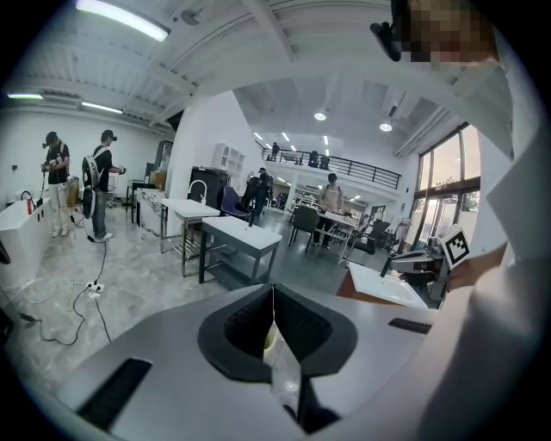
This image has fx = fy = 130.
[request] If you measured from the camera, would point column 340, row 145 or the white tabletop near column 240, row 233 be closer? Use a full sentence.
[reply] From the camera's viewpoint, the closer of point column 340, row 145 and the white tabletop near column 240, row 233 is the white tabletop near column 240, row 233.
[request] Find which of point column 253, row 140 and point column 312, row 224 lies farther from the camera. Use a full sentence.
[reply] Between point column 253, row 140 and point column 312, row 224, the greater distance from the camera belongs to point column 253, row 140.
[request] How far off is point column 387, row 247 from whoever took this picture? Use a full sentence.
[reply] In camera coordinates, point column 387, row 247 has a depth of 420 cm.
[request] Need depth of point column 349, row 284 from the camera. Use a full sentence.
[reply] The distance from the camera to point column 349, row 284 is 79 cm.
